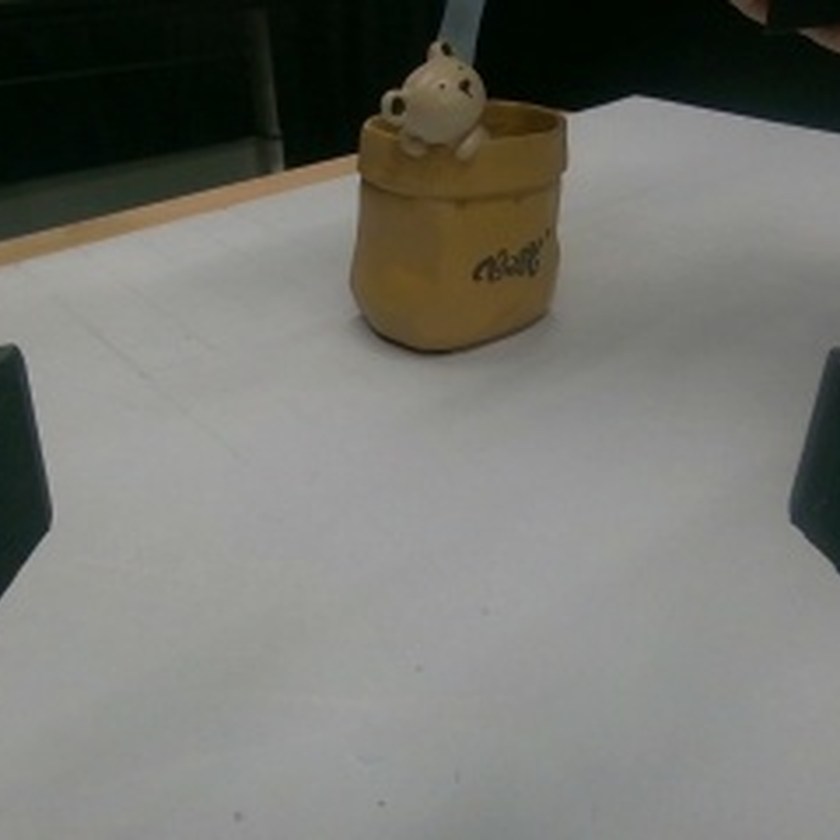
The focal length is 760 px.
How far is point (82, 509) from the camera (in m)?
0.222
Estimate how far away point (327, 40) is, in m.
1.805
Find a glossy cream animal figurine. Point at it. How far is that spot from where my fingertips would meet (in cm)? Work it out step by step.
Where the fingertips would meet: at (416, 388), depth ≈ 10.8 cm
Glossy cream animal figurine: at (435, 106), depth ≈ 23.6 cm
Ahead = object depth − fingertip depth = 23.6 − 10.8 = 12.8 cm
Right of the fingertips ≈ 1.2 cm
Down from the fingertips ≈ -9.4 cm
Total distance = √(ahead² + right² + down²) = √(12.8² + 1.2² + (-9.4)²) = 15.9 cm
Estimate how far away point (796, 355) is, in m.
0.284
